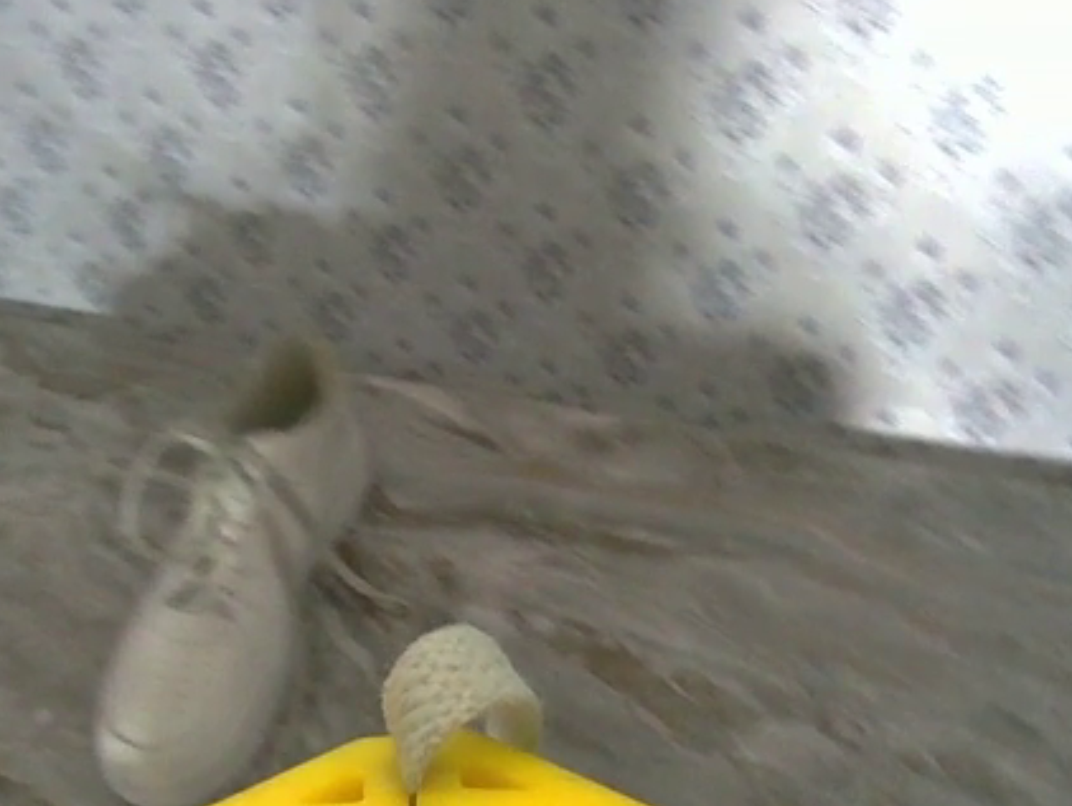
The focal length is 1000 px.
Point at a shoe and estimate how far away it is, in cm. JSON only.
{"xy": [207, 654], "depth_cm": 51.3}
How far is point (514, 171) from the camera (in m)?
0.650
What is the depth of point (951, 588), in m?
0.570
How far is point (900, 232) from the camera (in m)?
0.583
